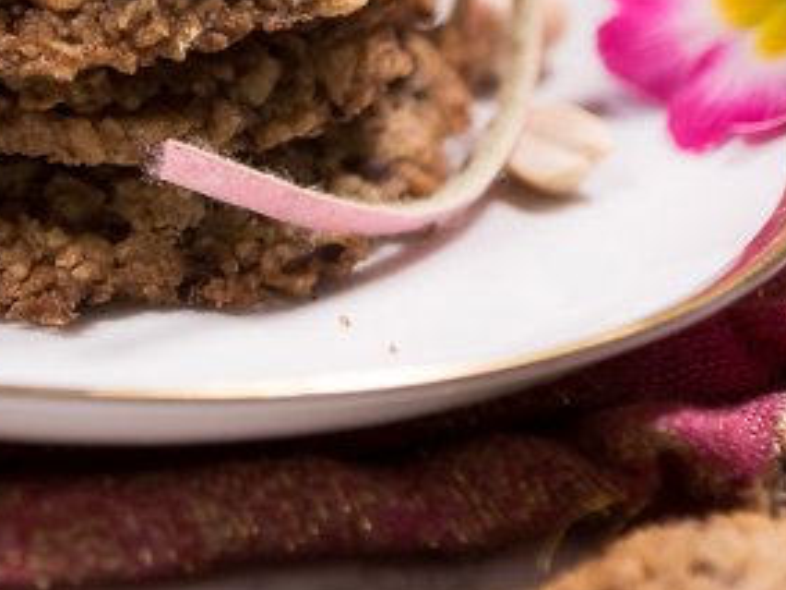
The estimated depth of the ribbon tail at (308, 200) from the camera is 0.246 m.
